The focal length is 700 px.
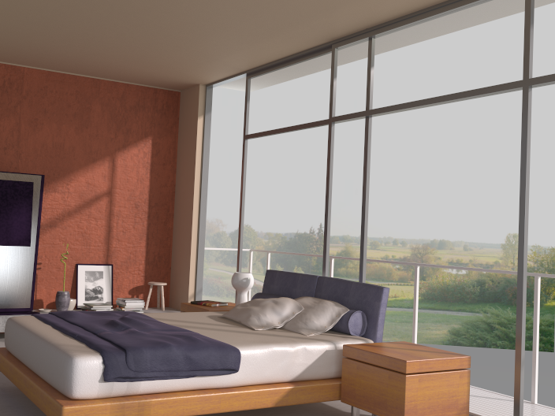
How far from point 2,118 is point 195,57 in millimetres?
2484

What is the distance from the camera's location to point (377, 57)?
25536mm

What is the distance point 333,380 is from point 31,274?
4.37 m

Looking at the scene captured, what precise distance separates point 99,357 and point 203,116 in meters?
5.29

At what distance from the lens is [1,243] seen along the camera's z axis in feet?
25.2

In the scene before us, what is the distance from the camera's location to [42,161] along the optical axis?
330 inches

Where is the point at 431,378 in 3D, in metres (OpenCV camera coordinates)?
(0.96, 1.06, 4.37)

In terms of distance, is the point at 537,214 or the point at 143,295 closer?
the point at 143,295

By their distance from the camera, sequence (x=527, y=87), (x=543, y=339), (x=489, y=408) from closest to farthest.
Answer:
(x=527, y=87) → (x=489, y=408) → (x=543, y=339)

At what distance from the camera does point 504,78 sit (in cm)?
2493

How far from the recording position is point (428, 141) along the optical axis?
25.2m

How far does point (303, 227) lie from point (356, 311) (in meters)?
20.4

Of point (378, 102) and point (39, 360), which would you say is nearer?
point (39, 360)

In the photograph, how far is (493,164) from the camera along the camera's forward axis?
24864 mm

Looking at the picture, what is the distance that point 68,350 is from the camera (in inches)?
161

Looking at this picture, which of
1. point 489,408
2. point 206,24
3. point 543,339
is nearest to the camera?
point 489,408

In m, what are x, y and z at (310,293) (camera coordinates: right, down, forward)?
(0.28, 0.73, 5.97)

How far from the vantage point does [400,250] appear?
82.5 feet

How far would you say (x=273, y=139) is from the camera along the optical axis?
1019 inches

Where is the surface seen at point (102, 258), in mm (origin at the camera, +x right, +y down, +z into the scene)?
(-2198, 637, 8753)

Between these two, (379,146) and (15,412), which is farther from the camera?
(379,146)

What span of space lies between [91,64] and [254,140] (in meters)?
18.0

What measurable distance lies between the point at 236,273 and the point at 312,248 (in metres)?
18.8
